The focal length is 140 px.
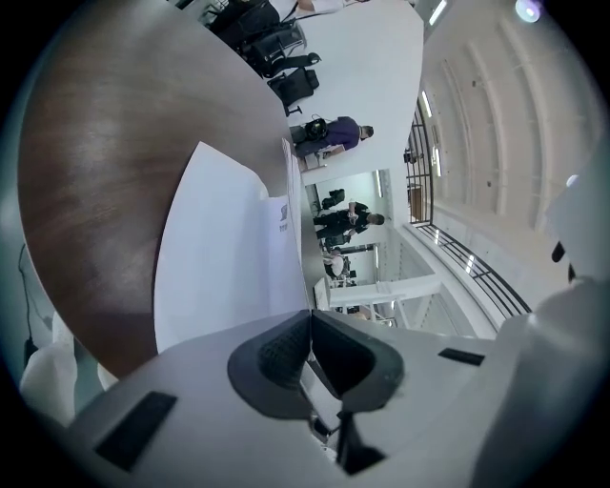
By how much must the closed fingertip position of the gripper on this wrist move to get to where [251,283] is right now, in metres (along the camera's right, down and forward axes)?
(-0.103, 0.019, 0.119)

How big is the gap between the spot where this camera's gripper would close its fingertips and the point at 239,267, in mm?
152

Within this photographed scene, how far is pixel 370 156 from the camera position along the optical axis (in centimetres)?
215.3

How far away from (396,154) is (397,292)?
2.324 metres

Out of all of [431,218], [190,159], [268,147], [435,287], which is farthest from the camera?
[431,218]

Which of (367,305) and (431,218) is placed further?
(431,218)

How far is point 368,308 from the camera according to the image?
6.694ft

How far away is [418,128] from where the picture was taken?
2.921 meters

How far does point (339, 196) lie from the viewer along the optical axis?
4.580m

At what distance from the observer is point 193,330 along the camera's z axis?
0.389ft

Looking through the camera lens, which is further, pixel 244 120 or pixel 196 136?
pixel 244 120

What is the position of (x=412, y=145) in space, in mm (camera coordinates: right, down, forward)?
(3111, -2839, 3235)

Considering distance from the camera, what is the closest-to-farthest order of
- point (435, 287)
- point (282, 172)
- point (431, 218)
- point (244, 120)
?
point (244, 120) → point (282, 172) → point (435, 287) → point (431, 218)

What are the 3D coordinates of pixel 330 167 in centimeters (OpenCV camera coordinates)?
(39.9, -128.4, 233.2)

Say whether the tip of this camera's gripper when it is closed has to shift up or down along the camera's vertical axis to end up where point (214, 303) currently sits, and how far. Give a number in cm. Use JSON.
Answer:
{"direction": "down", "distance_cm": 2.7}

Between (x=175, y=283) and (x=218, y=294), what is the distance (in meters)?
0.060

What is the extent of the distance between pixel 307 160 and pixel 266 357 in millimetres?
2612

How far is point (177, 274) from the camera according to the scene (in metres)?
0.119

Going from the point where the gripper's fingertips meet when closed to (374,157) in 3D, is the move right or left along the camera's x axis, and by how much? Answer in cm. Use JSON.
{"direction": "right", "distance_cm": 114.3}

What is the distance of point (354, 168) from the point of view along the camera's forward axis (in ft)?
7.507

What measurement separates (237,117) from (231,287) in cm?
34.9

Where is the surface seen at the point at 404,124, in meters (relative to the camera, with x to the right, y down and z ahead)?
(1.651, -1.982, 1.757)

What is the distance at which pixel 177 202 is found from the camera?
0.421ft

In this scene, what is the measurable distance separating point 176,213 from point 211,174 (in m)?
0.077

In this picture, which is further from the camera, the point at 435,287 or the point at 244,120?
the point at 435,287

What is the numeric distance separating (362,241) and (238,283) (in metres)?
5.524

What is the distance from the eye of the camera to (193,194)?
146 mm
